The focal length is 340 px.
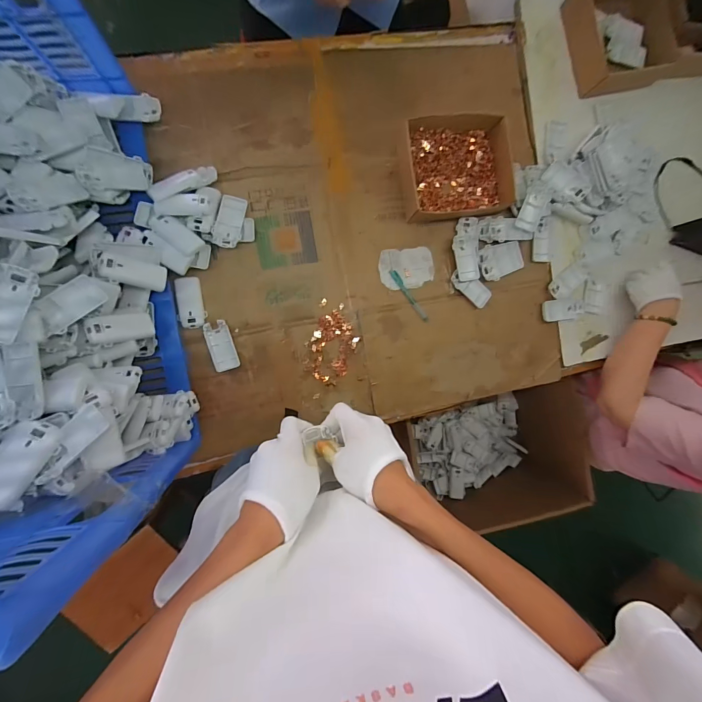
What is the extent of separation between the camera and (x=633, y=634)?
0.851ft

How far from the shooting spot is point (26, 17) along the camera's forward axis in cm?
44.8

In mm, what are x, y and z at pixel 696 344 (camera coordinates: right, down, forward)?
(1259, -25, 1250)

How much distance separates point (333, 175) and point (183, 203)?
0.923ft

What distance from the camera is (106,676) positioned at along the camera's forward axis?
10.87 inches

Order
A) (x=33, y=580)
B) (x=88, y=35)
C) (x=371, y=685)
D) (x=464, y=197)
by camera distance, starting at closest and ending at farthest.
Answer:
(x=371, y=685) → (x=33, y=580) → (x=88, y=35) → (x=464, y=197)

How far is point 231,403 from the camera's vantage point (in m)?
0.666

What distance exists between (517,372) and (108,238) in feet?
2.713

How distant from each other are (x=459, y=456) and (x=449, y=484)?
89 mm

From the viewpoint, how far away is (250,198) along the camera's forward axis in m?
0.652

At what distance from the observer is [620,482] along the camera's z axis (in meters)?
1.445

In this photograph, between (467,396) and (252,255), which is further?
(467,396)

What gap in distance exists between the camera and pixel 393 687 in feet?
0.668

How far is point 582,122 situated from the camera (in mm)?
721

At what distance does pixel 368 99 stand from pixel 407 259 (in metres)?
0.318

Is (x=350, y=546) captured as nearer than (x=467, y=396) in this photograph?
Yes

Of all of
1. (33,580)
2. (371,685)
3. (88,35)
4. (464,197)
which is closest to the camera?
(371,685)

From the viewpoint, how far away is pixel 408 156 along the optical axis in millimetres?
640

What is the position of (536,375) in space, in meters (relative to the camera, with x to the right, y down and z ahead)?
(0.411, 0.054, 0.760)

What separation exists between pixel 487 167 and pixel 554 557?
5.984ft

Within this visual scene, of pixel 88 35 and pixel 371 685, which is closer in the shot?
pixel 371 685

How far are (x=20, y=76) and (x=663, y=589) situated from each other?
2273 millimetres

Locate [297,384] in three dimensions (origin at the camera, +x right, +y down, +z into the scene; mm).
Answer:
(-106, 67, 685)
